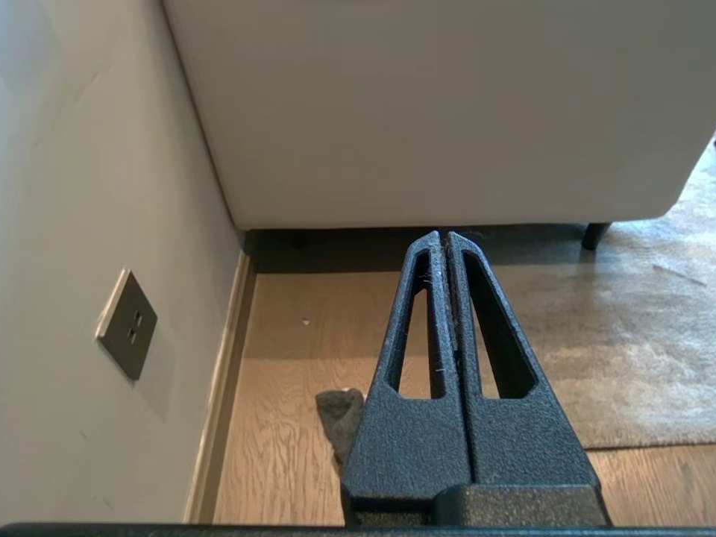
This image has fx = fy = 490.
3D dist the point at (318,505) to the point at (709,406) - 68.7 centimetres
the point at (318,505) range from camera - 73.7 centimetres
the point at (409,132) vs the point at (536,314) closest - The point at (409,132)
